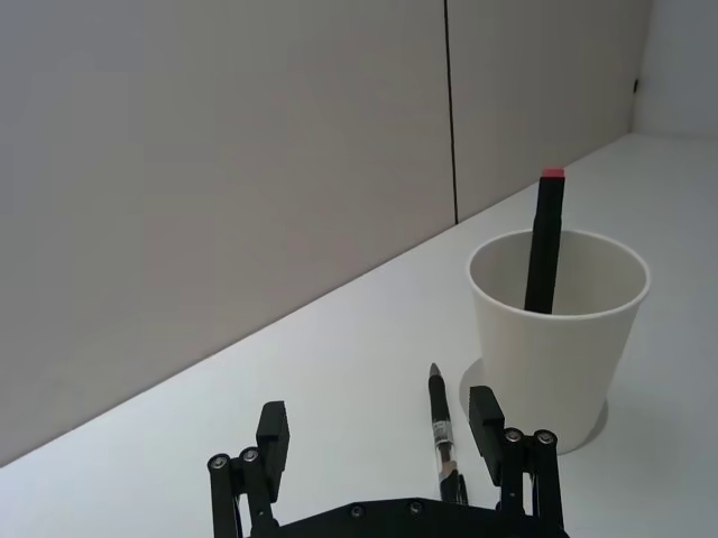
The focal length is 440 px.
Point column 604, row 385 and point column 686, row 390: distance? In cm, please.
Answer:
About 9.2 centimeters
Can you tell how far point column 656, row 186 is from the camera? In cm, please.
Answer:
About 54.9 centimeters
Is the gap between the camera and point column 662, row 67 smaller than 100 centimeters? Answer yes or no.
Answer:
Yes
